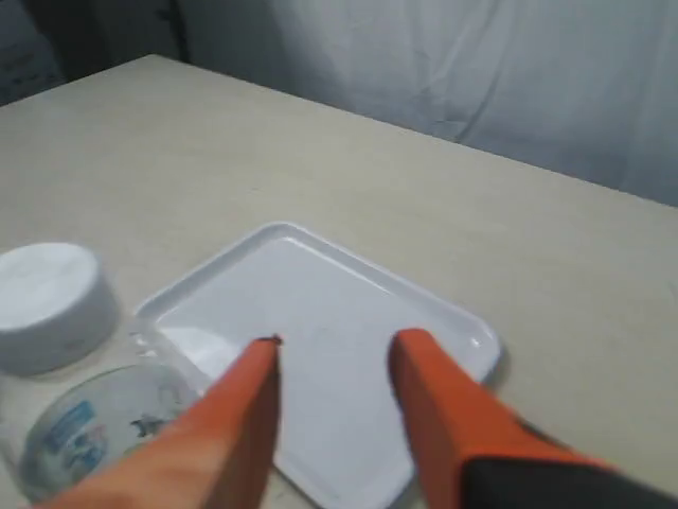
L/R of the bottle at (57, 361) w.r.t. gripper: left
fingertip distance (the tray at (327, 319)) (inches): 12.7
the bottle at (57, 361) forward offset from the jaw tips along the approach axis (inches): 1.3
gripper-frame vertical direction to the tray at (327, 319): down
